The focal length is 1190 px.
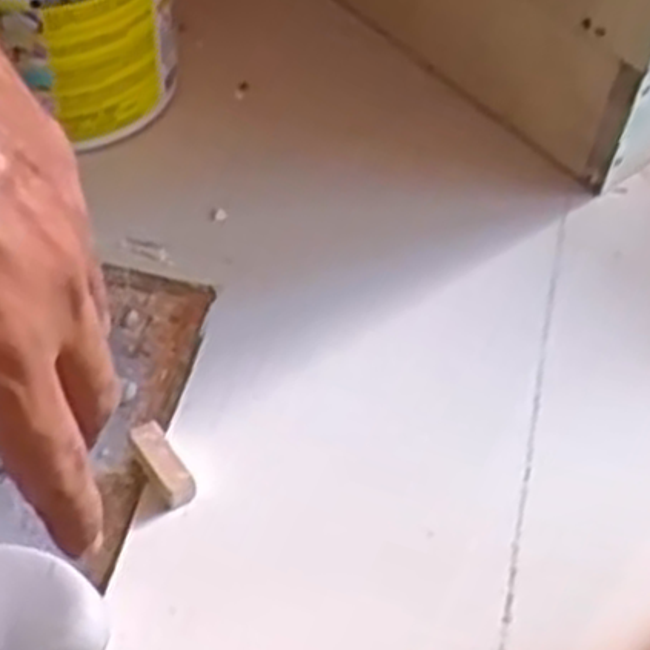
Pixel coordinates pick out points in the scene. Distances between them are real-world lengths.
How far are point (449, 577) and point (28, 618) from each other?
0.233 metres

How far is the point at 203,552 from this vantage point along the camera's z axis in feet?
2.186

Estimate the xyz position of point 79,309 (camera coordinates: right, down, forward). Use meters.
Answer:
(-0.057, -0.004, 0.274)

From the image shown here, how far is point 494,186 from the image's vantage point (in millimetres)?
884

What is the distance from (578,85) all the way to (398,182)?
14.2 centimetres

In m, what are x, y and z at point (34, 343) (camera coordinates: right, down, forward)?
(-0.064, 0.004, 0.258)

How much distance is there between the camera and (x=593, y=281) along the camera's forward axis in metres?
0.840

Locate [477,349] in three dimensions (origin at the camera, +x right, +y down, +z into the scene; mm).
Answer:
(96, 17, 787)

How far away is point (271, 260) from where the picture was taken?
85.2 centimetres

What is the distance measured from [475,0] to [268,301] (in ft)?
0.830

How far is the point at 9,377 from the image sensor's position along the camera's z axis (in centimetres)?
25.6

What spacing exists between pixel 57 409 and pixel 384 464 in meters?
0.464

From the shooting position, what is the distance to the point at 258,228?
862 mm

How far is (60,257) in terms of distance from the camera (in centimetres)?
26.4

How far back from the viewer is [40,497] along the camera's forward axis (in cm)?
28.4

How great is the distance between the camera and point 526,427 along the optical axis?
0.739m

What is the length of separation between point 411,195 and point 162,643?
0.407m

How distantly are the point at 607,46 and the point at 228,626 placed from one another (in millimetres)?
433
